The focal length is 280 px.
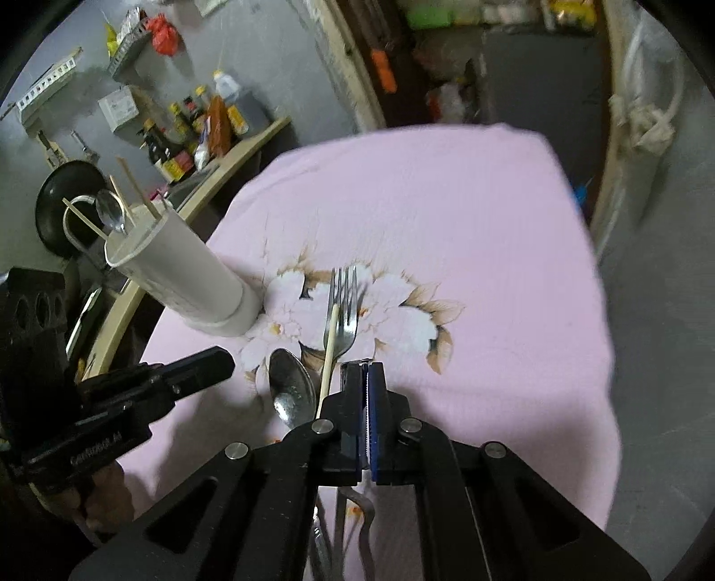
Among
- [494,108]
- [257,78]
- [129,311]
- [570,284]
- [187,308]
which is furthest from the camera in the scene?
[494,108]

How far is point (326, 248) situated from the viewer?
0.264 metres

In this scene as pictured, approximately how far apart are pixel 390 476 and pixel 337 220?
0.256 m

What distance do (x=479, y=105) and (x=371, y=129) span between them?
0.930 metres

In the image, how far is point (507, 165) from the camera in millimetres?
255

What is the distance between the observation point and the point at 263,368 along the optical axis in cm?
20.3

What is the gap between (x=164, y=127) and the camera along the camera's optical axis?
0.676 metres

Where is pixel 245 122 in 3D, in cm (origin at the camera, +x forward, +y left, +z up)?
(61.1, 32.4, 51.1)

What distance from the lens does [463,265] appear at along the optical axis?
0.206m

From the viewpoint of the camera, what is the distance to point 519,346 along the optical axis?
0.157 m

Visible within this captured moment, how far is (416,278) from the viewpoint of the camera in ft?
0.703

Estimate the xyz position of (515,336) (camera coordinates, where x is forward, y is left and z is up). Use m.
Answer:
(0.162, -0.105, -0.023)

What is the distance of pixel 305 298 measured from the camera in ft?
0.752

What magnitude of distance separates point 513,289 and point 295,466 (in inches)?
7.25

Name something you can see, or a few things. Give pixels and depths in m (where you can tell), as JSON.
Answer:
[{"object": "metal fork", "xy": [344, 309], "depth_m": 0.214}, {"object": "white utensil holder", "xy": [183, 277], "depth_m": 0.182}, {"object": "wooden chopstick", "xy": [330, 353], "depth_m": 0.191}, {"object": "metal spoon", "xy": [291, 391], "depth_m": 0.168}, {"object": "pink flowered cloth", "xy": [447, 250], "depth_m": 0.218}, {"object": "black pan", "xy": [58, 197]}]

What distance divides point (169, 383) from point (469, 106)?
1733 millimetres

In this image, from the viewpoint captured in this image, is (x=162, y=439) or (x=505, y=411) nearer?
(x=505, y=411)

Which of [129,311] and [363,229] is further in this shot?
[129,311]
